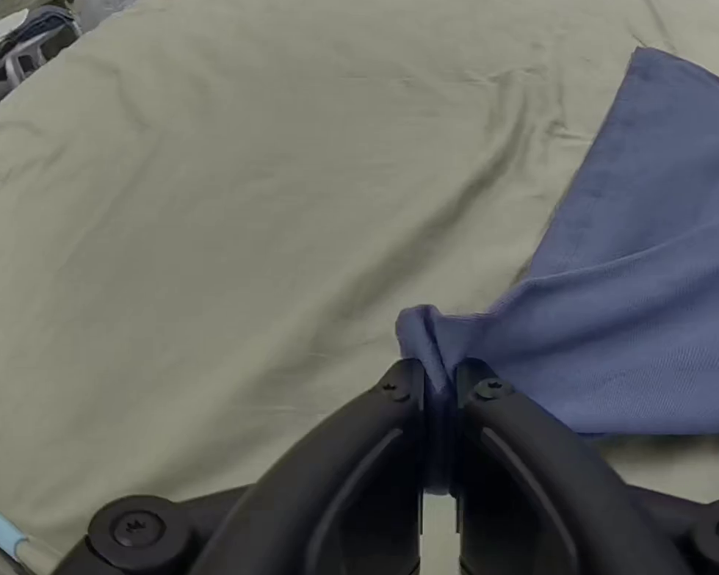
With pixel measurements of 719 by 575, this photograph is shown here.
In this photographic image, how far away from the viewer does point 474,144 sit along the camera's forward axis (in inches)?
10.15

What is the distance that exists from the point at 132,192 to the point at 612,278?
0.989 ft

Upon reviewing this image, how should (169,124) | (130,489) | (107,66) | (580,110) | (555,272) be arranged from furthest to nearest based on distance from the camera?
(107,66) → (169,124) → (580,110) → (555,272) → (130,489)

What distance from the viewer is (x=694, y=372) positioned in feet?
0.46

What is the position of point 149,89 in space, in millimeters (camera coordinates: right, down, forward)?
(-223, -183, 363)

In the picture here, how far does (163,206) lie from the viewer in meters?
0.26

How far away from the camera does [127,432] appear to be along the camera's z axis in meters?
0.17

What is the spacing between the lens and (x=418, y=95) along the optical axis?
0.30 metres

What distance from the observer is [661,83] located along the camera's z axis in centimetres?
27.7

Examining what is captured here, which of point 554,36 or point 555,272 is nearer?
point 555,272

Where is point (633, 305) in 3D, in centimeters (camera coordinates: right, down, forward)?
(11.9, 1.4, 15.8)

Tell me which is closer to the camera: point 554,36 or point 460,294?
point 460,294

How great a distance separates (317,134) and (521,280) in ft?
0.58

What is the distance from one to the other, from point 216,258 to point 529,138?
0.711 ft

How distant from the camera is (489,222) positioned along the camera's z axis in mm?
219

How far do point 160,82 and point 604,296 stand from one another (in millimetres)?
432

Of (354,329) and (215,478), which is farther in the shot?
(354,329)

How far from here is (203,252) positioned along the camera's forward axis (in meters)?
0.23

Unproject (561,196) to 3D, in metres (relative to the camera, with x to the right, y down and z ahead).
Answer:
(0.120, -0.051, 0.223)

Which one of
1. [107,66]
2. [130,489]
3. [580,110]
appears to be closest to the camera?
[130,489]

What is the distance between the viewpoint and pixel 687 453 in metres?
0.14

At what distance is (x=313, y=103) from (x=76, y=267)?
0.21 meters

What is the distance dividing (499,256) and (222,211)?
0.16 meters
